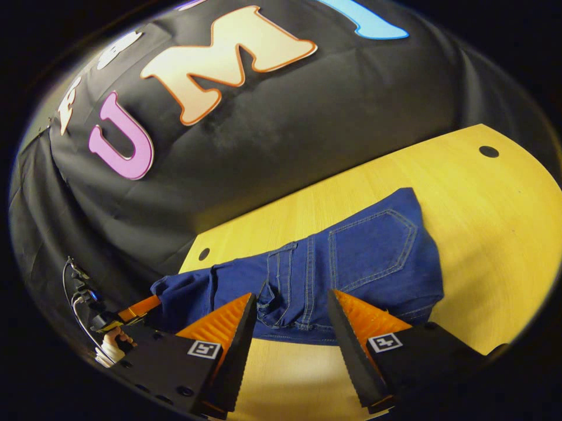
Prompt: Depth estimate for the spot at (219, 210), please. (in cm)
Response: roughly 59.0 cm

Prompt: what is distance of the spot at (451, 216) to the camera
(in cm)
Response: roughly 21.7 cm

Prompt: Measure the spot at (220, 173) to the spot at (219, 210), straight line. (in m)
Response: roughly 0.151 m

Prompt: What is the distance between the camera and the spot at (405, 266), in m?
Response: roughly 0.161 m

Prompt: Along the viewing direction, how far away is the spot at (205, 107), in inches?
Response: roughly 14.5 in

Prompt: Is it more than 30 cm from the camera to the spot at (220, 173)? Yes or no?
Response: yes

